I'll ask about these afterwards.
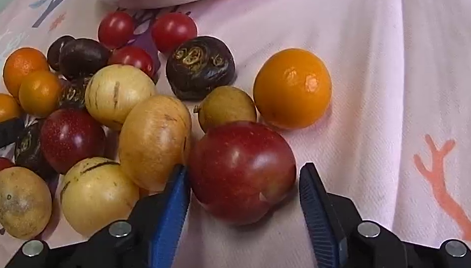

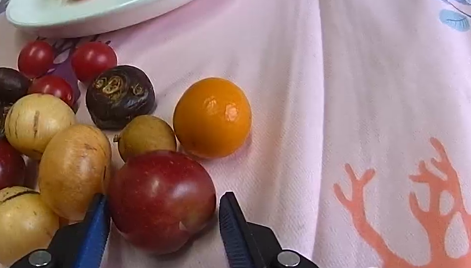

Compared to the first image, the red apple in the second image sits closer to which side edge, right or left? left
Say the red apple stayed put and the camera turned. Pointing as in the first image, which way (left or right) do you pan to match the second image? right
